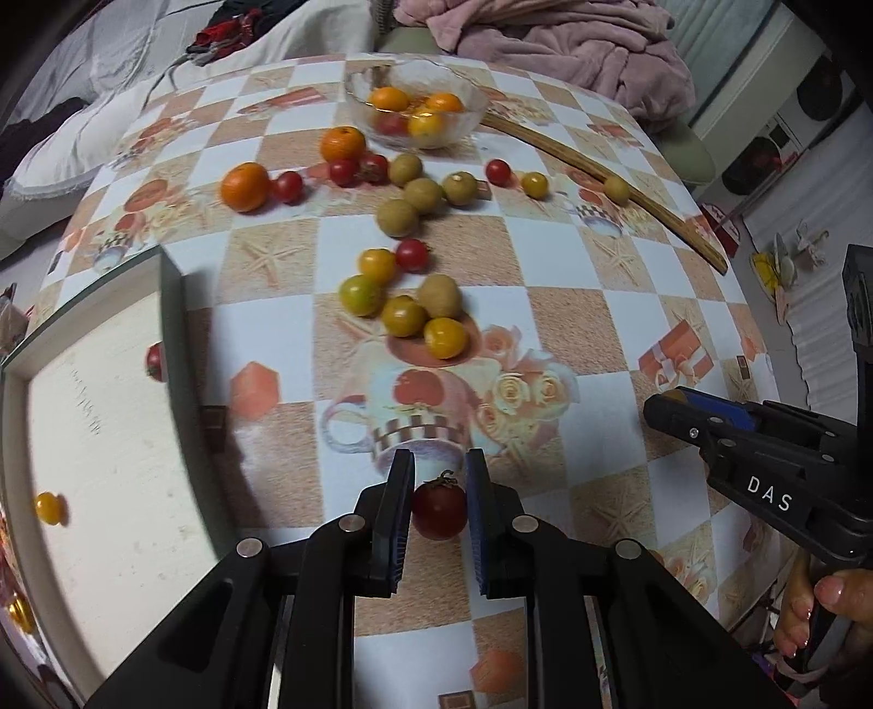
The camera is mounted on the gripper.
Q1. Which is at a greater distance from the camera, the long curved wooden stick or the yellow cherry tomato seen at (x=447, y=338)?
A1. the long curved wooden stick

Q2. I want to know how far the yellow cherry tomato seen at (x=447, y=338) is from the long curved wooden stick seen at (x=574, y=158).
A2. 10.1 inches

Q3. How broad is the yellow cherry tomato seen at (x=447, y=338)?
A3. 0.9 inches

